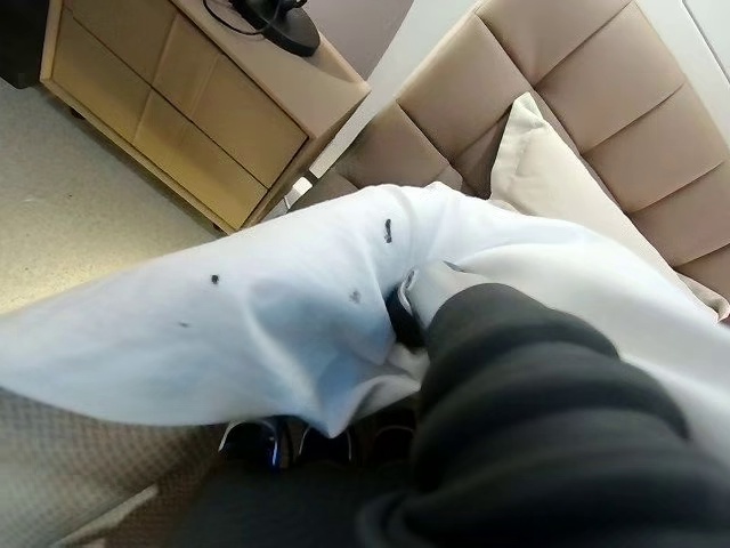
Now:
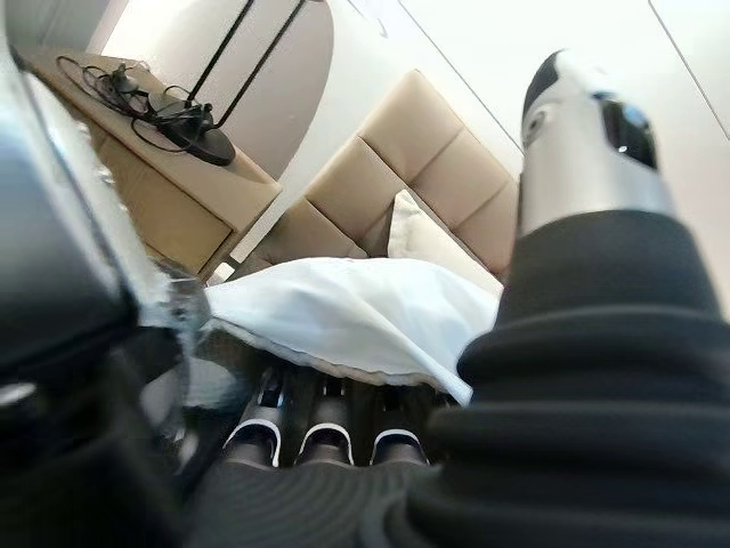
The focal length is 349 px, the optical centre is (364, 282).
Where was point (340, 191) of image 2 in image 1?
[441, 92]
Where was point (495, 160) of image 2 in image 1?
[670, 52]
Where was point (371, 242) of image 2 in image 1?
[470, 163]
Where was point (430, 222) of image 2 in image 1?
[555, 139]
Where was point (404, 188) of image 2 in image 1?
[527, 91]
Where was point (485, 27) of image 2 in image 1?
out of view
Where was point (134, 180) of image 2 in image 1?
[205, 69]
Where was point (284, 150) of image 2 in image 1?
[378, 38]
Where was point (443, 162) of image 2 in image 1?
[589, 54]
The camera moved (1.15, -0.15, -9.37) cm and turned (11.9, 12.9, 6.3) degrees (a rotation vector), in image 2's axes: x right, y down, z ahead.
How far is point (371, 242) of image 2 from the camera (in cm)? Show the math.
Match in image 1: (470, 163)
Lens distortion: small
With the camera's turn undone = (470, 163) rotated by (-11.9, -12.9, -6.3) degrees = (377, 237)
Parallax in x = 377 - 371 = 6 px, too small to triangulate
Estimated depth ~ 90.6 cm
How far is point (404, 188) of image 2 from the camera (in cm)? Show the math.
Match in image 1: (527, 91)
Lens distortion: small
With the camera's turn undone = (527, 91) rotated by (-11.9, -12.9, -6.3) degrees = (415, 176)
Parallax in y = 176 - 188 = -12 px
Pixels from centre = 176 - 282 = -106 px
Depth = (focal length * move down - pixels from centre * move ahead) / parallax = (349 * (-0.15) - (-106) * (-9.37)) / (-12) = (-52.35 - 993.22) / (-12) = -1045.57 / (-12) = 87.1 cm
